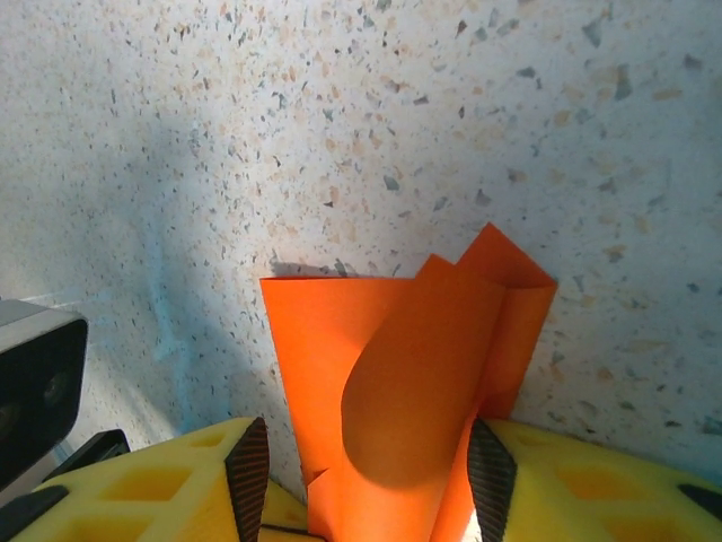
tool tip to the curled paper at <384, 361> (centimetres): 1.7
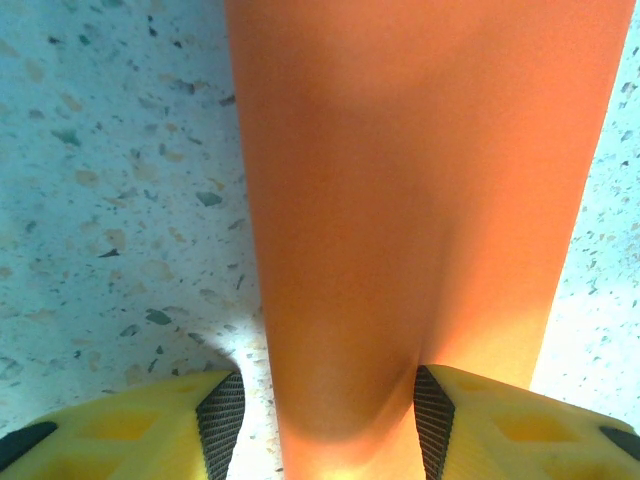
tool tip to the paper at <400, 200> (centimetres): 4.7
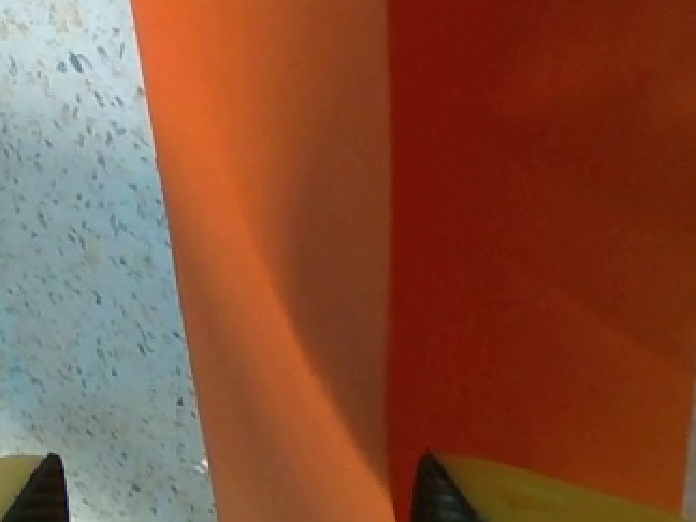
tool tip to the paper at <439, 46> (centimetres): 5.7
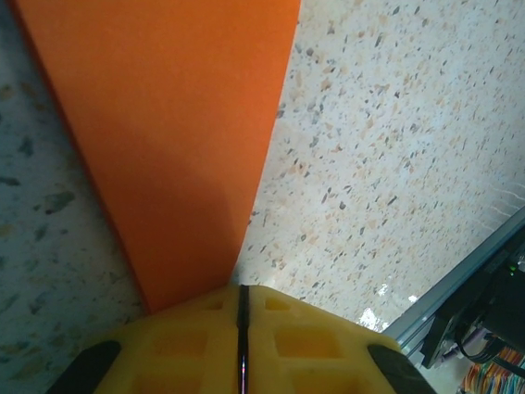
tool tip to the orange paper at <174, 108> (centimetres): 5.7
